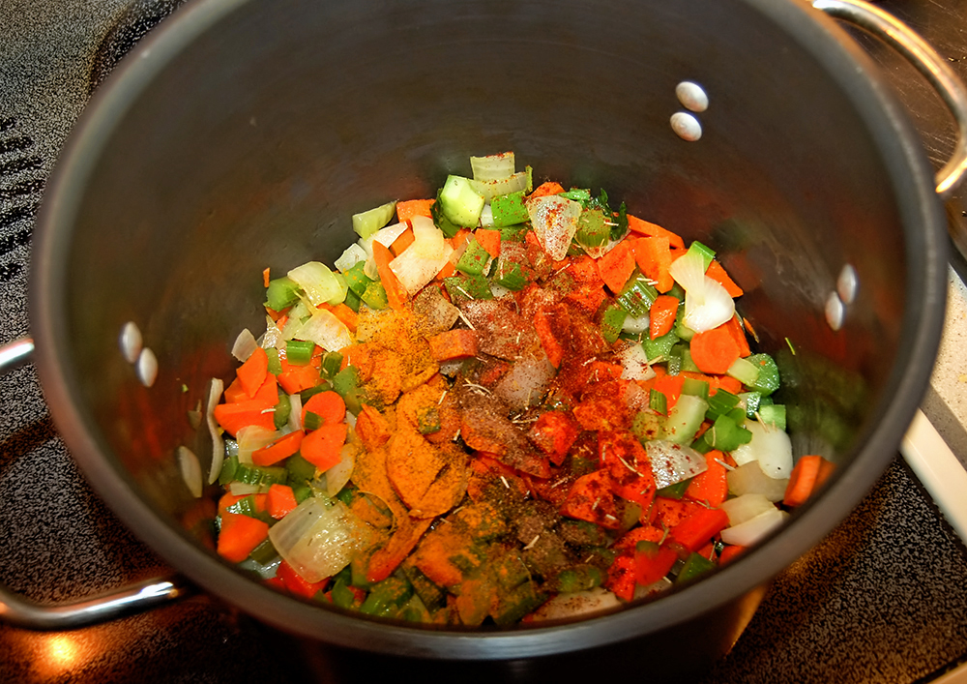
**Question:** If I'm looking through this camera, how far away is the white onion piece at pixel (215, 430)? Roughly is fine.
**Answer:** 13 inches

**Question:** What's the camera depth reading for the chopped vegetable mixture? Roughly is fine.
**Answer:** 12 inches

**Question:** depth of the orange carrot piece at pixel (389, 276)
Roughly is fine.
**Answer:** 14 inches

**Question:** Judging by depth only, is the spot at pixel (426, 554) nearer to the viewer than the spot at pixel (510, 318)? Answer yes or no.
**Answer:** Yes

